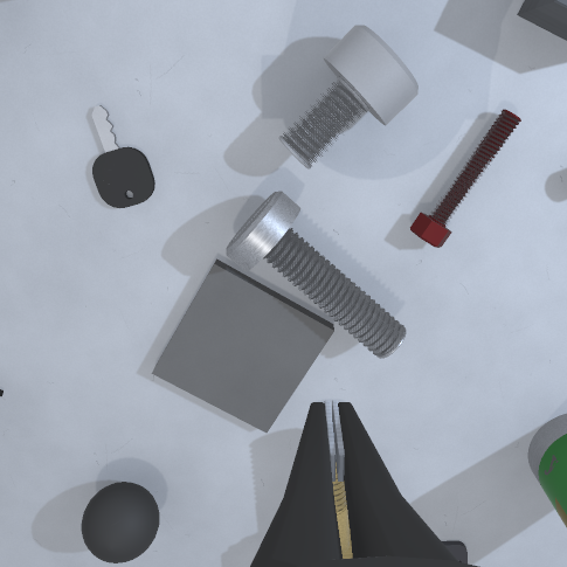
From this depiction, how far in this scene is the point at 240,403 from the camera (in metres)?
0.302

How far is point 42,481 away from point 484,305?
0.258 meters

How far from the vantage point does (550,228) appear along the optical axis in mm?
279

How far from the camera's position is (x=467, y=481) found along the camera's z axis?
1.062 feet

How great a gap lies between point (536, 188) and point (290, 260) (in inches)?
4.76

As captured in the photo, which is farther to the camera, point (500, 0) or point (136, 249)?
point (136, 249)

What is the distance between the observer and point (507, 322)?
29.4 centimetres

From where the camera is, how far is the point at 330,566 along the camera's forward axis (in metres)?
0.061

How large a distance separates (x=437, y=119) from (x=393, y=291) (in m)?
0.084

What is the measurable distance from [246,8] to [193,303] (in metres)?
0.135

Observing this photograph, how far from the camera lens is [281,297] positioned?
0.289m

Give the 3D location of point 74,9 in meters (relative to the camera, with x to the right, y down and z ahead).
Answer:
(-0.091, -0.119, 0.255)

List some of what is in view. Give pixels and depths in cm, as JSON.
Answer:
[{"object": "ball", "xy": [120, 521], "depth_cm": 29.5}, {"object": "tile", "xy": [242, 347], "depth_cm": 29.2}, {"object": "bolt", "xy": [313, 274], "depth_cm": 26.1}, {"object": "key", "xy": [119, 167], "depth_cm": 27.2}]

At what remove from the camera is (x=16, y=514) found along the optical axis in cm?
33.8

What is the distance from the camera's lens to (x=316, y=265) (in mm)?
261

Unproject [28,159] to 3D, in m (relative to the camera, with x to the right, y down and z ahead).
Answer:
(-0.119, -0.058, 0.275)
